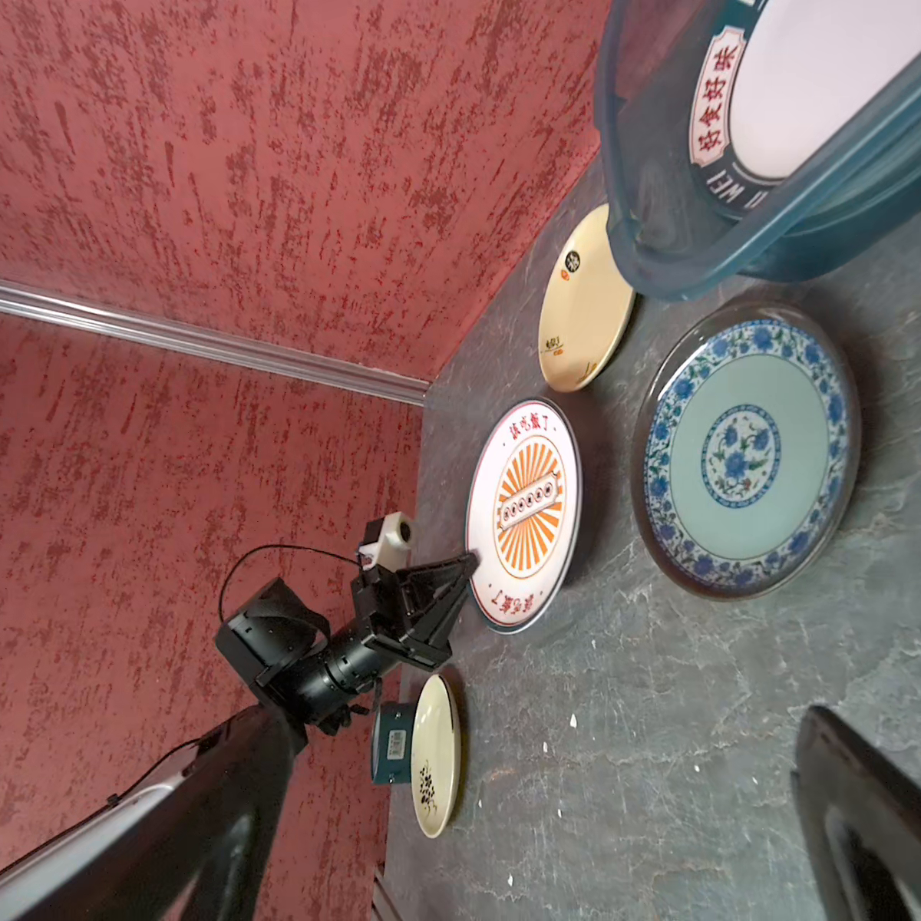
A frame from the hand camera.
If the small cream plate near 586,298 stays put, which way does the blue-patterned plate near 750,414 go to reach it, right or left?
left
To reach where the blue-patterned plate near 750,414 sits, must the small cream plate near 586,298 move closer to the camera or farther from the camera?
closer
